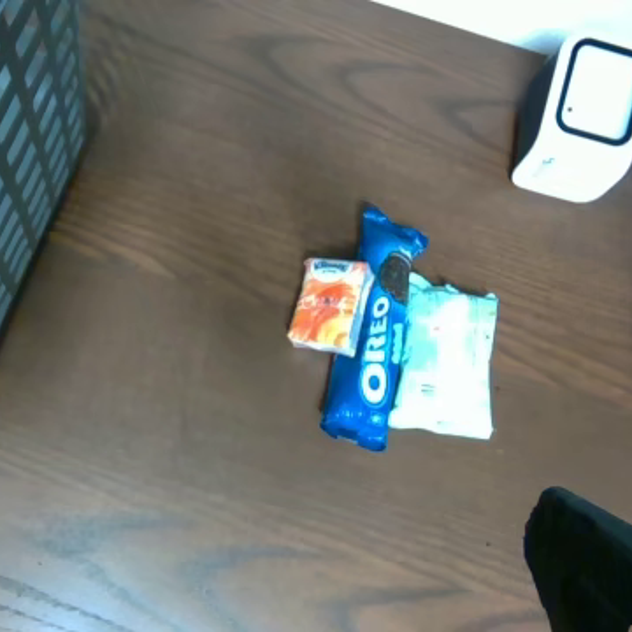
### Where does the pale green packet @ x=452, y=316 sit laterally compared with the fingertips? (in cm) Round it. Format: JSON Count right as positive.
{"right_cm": 16}

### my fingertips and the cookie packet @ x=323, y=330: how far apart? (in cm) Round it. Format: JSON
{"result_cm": 35}

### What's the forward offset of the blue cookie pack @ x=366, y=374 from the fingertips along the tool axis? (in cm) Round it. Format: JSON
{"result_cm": 30}

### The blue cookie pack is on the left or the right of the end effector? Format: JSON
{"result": "right"}

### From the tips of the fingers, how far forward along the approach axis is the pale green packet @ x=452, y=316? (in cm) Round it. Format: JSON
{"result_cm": 34}

